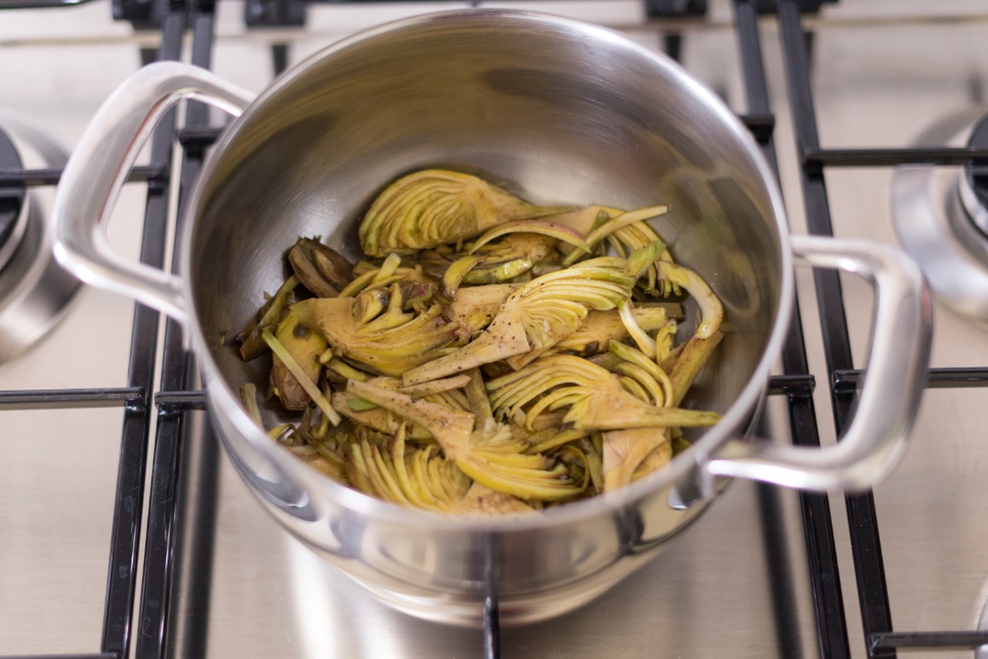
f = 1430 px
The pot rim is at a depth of 421mm.
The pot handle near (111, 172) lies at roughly 465mm from the camera.
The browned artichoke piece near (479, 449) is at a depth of 500mm.
